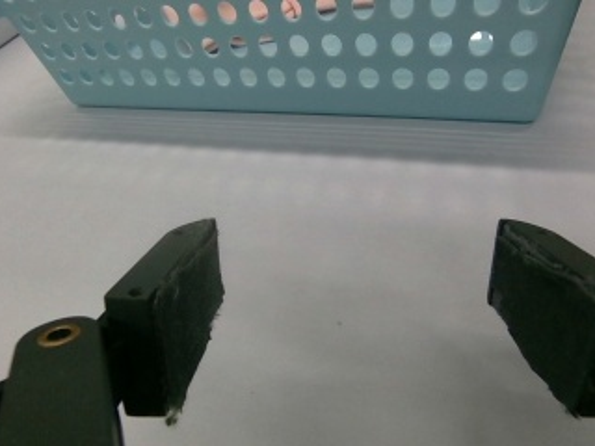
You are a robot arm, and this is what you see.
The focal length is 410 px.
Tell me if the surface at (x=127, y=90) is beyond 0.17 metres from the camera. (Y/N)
Y

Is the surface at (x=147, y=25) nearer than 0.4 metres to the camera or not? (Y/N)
Y

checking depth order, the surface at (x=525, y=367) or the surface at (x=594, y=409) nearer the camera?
Checking the surface at (x=525, y=367) against the surface at (x=594, y=409), the one with less depth is the surface at (x=594, y=409).

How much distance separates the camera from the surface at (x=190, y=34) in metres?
The depth of the surface at (x=190, y=34) is 0.189 metres.

